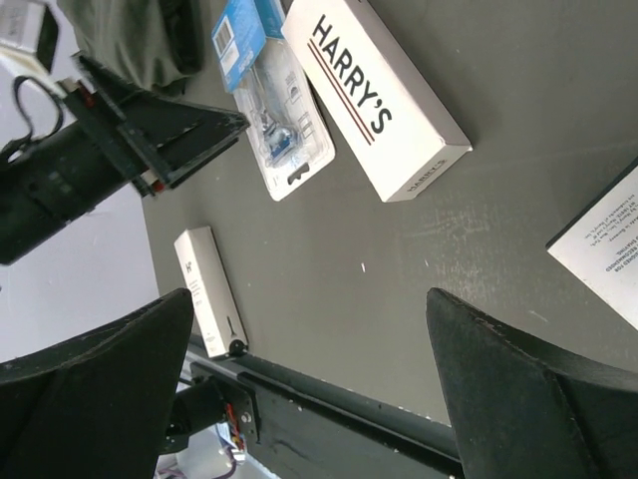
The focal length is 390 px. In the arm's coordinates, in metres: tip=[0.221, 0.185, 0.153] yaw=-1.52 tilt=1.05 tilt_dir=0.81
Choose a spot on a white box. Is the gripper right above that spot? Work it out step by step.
White box: at (404, 137)
Where the gripper would land: (488, 247)
Error right in the picture: about -0.039 m
Error up in the picture: about 0.066 m
Picture right, in the arm's axes = (cos(yaw), sin(yaw)) = (cos(-1.52), sin(-1.52)) = (0.051, -0.999)
Picture up, in the arm's axes = (-sin(yaw), cos(yaw)) = (0.999, 0.051)
Move = error right * picture right + error up * picture up = -0.039 * (0.051, -0.999) + 0.066 * (0.999, 0.051) = (0.064, 0.042) m
Goal = tip + move = (0.221, 0.185) + (0.064, 0.042) = (0.285, 0.227) m
Length of the move = sqrt(0.064^2 + 0.042^2) = 0.077 m
Lined up (within 0.02 m)? 0.077 >= 0.02, so no
